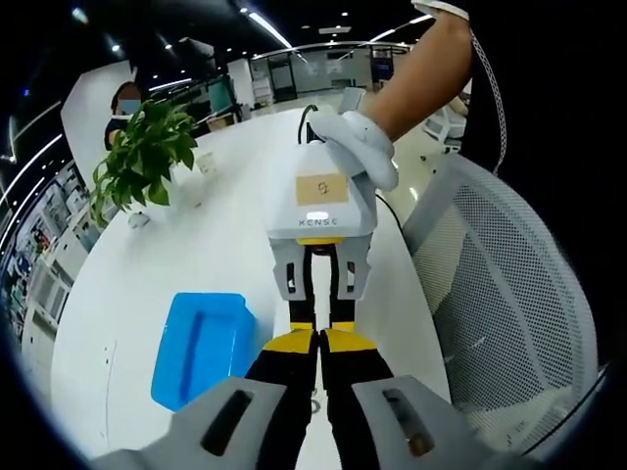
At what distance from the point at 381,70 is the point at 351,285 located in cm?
596.2

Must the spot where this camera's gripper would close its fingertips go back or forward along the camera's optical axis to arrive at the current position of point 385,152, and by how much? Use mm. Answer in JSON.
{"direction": "back", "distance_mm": 20}

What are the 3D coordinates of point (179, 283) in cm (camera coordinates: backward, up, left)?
(-32.2, -9.1, 26.2)

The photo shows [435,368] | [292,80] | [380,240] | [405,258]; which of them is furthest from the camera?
[292,80]

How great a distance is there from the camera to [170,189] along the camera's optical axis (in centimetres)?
45.5

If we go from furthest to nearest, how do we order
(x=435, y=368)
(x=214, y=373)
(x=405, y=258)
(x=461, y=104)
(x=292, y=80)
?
(x=292, y=80), (x=461, y=104), (x=405, y=258), (x=214, y=373), (x=435, y=368)

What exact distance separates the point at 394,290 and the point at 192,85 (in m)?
6.106

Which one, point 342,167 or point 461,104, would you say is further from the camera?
point 461,104

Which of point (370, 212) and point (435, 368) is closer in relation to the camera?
point (370, 212)

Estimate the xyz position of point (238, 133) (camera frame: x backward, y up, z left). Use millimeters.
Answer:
(-1061, 607, 470)

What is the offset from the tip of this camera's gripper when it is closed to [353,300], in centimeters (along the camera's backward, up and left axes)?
(-5.5, 0.3, -2.7)

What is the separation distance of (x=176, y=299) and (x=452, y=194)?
42.5cm

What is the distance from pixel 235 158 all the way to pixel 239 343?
720 mm

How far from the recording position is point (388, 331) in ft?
0.738

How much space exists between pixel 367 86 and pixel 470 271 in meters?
6.100

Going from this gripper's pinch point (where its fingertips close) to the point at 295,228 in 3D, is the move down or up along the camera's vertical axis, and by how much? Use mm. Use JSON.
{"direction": "up", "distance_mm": 62}

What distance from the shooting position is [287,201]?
10.1 centimetres

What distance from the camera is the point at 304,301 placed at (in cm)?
17.2

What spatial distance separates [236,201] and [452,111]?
2034 mm

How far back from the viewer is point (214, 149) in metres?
0.920

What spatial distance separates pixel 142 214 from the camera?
50.1cm

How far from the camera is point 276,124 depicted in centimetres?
103.3

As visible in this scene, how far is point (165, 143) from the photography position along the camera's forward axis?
35.9cm

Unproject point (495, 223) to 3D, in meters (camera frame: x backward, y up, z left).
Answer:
(-0.185, 0.015, -0.219)

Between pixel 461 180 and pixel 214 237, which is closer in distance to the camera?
pixel 461 180

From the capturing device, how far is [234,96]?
131.1 cm

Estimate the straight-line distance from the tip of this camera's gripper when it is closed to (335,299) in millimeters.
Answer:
57
